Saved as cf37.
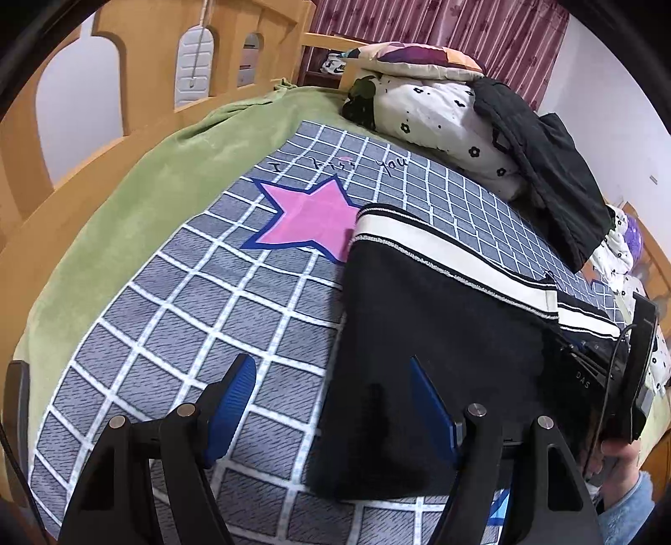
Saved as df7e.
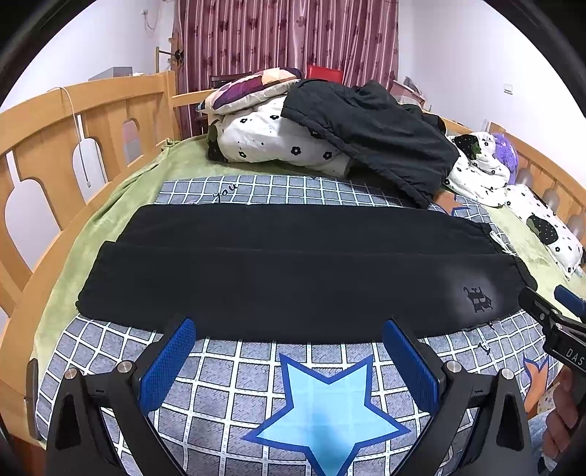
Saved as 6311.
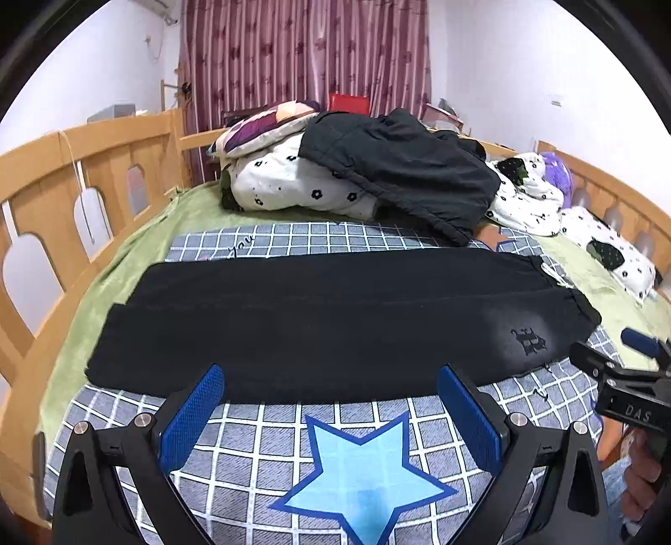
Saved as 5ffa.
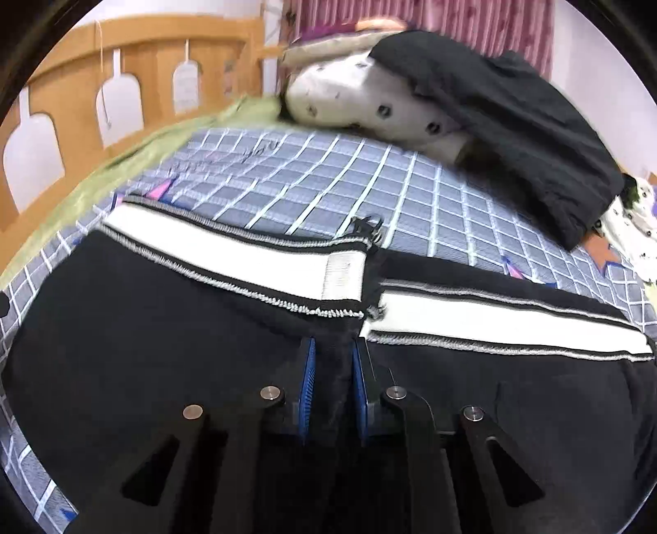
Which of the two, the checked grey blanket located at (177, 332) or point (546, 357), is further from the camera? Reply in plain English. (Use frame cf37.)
Point (546, 357) is more distant.
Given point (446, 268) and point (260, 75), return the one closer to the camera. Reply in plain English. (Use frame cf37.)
Point (446, 268) is in front.
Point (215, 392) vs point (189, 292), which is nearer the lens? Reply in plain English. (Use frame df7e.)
Point (215, 392), I think.
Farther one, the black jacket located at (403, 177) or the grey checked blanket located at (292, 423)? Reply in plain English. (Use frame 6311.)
The black jacket is deeper.
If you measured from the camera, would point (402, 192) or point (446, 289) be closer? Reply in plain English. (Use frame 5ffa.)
Point (446, 289), it seems.
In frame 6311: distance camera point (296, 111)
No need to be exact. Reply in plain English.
I'd estimate 623 mm.
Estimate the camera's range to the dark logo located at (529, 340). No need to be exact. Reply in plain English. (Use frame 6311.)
311 mm from the camera.
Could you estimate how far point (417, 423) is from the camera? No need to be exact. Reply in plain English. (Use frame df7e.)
Approximately 172 mm.
